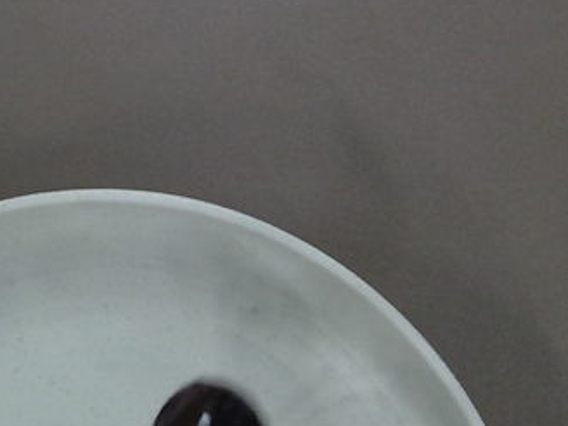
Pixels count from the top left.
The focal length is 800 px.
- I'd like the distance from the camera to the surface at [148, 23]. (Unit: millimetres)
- approximately 223 mm
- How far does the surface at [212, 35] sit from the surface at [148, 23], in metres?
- approximately 0.019 m
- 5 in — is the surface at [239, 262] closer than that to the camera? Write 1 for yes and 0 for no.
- 0
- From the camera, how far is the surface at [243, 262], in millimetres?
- approximately 197 mm
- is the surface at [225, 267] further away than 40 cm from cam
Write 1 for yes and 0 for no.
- 0
